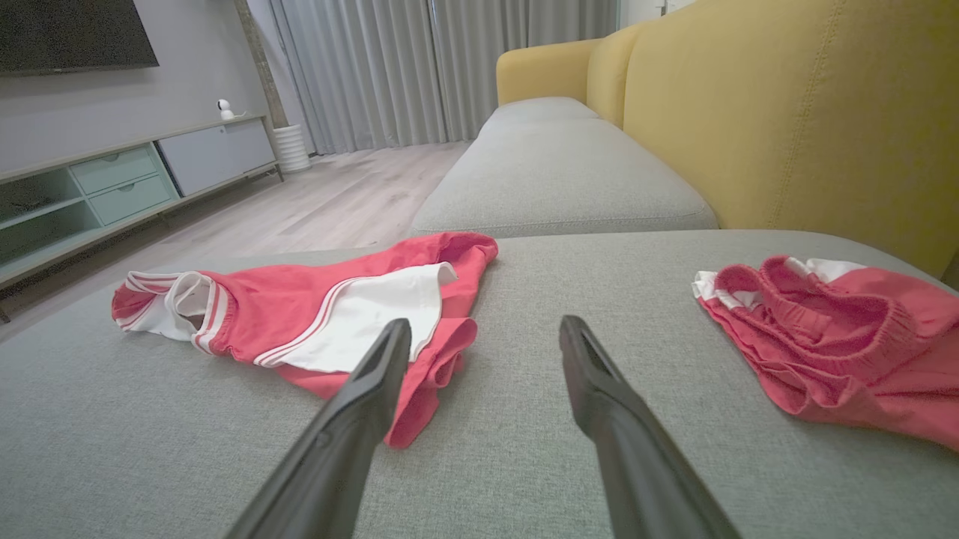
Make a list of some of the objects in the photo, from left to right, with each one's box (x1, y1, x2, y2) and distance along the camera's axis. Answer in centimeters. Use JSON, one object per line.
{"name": "red and white jacket", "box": [112, 233, 497, 447], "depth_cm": 30.0}
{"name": "gray curtain", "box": [271, 0, 617, 153], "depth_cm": 349.1}
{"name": "white plant pot", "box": [273, 124, 312, 173], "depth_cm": 313.3}

